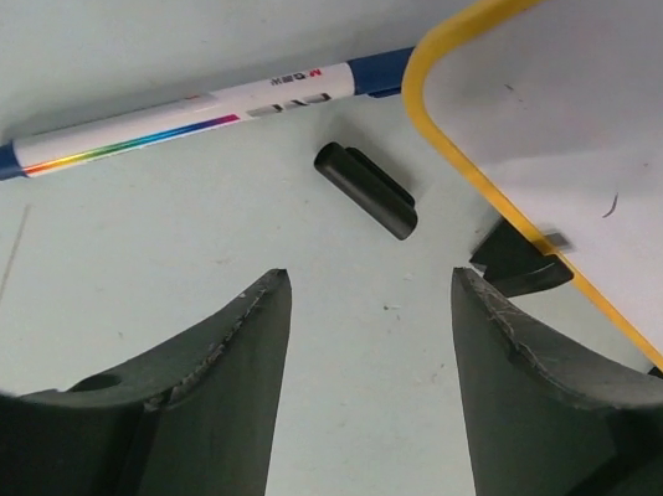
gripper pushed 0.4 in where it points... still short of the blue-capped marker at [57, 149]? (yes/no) Yes.
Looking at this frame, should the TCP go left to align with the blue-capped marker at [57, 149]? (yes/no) Yes.
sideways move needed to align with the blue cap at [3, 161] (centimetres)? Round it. The left-right offset of the blue cap at [3, 161] with respect to the end effector is 9 cm left.
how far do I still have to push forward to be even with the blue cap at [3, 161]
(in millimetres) For the fingertips to be even with the blue cap at [3, 161], the arm must advance 17 mm.
